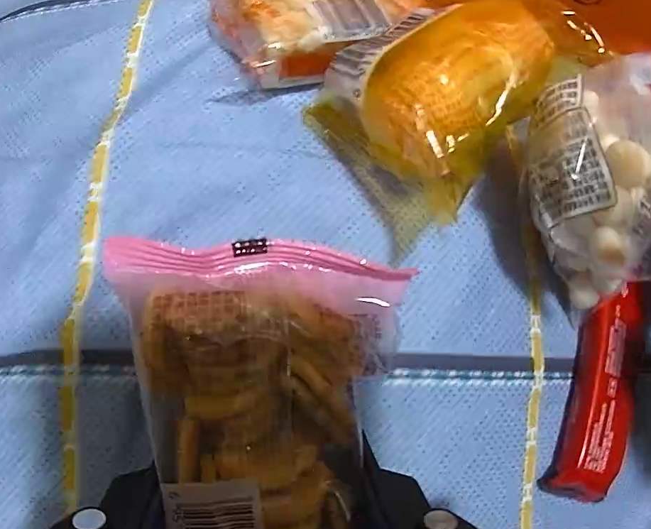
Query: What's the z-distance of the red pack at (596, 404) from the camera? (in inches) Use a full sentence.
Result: From the viewpoint of this photo, the red pack at (596, 404) is 5.0 inches away.
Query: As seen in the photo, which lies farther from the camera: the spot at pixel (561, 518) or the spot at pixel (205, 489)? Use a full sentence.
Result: Between the spot at pixel (561, 518) and the spot at pixel (205, 489), the one lying at greater depth is the spot at pixel (561, 518).
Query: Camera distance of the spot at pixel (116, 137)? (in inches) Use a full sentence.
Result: The camera sees the spot at pixel (116, 137) at a depth of 5.3 inches.
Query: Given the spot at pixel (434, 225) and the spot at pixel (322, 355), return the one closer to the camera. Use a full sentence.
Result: Between the spot at pixel (434, 225) and the spot at pixel (322, 355), the one that comes first in depth is the spot at pixel (322, 355).
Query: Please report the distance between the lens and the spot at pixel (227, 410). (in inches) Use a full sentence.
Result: Along the camera's viewing axis, the spot at pixel (227, 410) is 3.1 inches out.
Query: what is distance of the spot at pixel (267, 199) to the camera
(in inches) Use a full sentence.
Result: Looking through the camera, the spot at pixel (267, 199) is about 5.3 inches away.
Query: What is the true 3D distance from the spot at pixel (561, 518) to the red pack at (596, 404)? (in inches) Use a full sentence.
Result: Taking depth into account, the spot at pixel (561, 518) and the red pack at (596, 404) are 1.6 inches apart.
